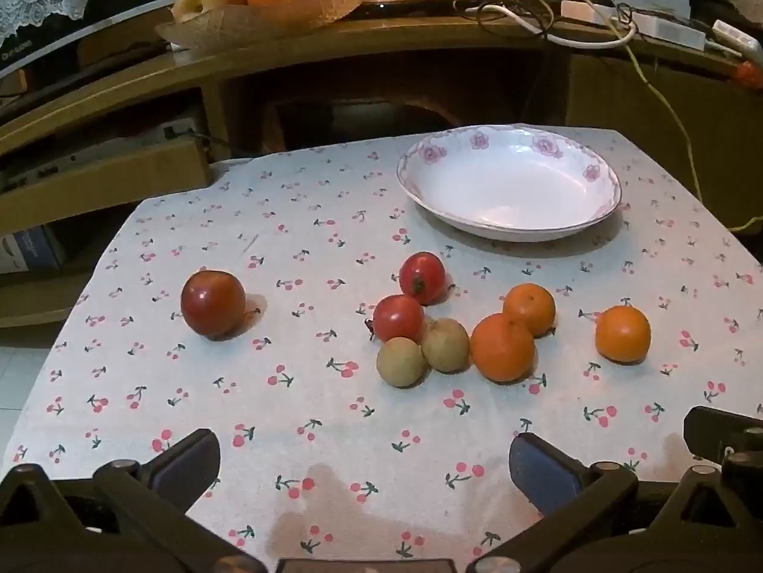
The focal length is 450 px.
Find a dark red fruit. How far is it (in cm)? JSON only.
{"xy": [213, 303], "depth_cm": 22.8}
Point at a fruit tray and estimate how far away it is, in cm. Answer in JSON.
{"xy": [266, 5], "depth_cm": 29.8}
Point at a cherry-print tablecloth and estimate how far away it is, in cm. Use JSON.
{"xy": [338, 455], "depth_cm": 18.6}
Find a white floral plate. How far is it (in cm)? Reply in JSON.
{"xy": [509, 188], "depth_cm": 31.3}
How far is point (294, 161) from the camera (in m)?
0.398
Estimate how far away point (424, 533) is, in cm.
15.7
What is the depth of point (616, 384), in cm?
19.1
